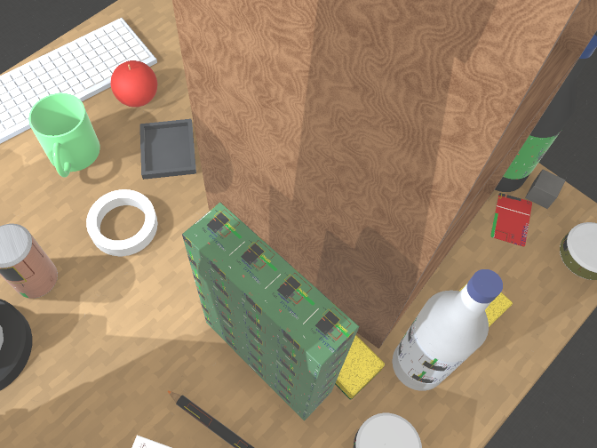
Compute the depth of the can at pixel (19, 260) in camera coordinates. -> 784 millimetres
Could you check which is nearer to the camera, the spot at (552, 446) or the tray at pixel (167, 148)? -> the tray at pixel (167, 148)
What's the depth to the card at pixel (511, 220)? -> 984 millimetres
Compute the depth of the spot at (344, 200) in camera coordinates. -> 624 millimetres
